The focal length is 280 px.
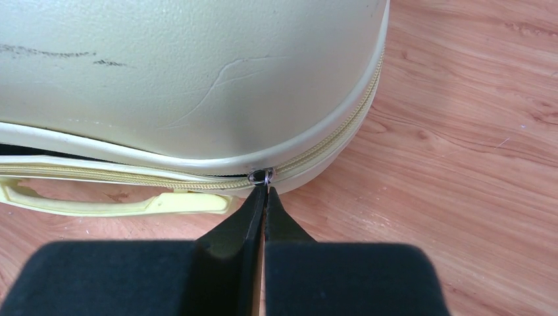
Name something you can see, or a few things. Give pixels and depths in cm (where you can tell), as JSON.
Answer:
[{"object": "zip slider", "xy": [261, 175], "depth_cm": 13.9}, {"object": "yellow handle", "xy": [112, 206]}]

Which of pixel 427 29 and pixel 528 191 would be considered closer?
pixel 528 191

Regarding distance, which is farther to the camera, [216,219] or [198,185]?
[216,219]

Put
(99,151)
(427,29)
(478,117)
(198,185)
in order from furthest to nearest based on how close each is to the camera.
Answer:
1. (427,29)
2. (478,117)
3. (198,185)
4. (99,151)

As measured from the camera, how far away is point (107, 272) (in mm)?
32

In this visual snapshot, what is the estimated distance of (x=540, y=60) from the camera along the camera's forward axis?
0.834 feet

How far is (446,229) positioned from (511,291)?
0.198 ft

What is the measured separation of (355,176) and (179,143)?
0.570 feet

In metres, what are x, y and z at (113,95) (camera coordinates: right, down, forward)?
(-0.056, -0.021, 0.096)

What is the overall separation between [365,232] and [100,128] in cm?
20.6

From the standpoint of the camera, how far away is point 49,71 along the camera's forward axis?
0.089 metres

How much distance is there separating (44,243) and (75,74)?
27.8 centimetres

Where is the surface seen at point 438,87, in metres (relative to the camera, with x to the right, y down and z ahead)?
(0.151, -0.064, 0.261)

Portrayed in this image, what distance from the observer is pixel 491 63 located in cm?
26.0

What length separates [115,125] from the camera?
10.9 cm

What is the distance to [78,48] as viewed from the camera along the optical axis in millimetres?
84

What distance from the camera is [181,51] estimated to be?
8.6cm

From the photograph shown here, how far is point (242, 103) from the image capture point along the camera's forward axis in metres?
0.103
